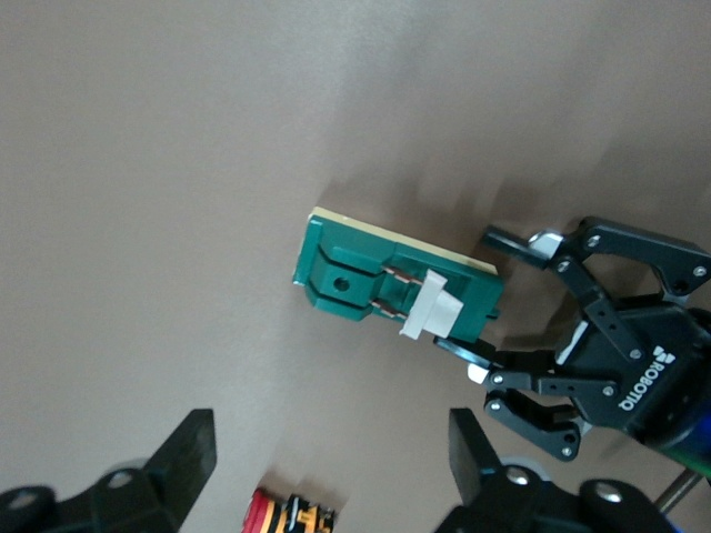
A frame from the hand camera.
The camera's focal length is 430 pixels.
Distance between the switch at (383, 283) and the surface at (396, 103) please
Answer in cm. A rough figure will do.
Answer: 10
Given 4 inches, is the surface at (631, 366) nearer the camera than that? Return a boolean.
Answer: False
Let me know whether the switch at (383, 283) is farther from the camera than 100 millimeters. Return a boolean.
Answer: True
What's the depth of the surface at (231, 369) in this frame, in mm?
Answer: 315
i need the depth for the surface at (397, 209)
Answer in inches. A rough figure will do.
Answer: 10
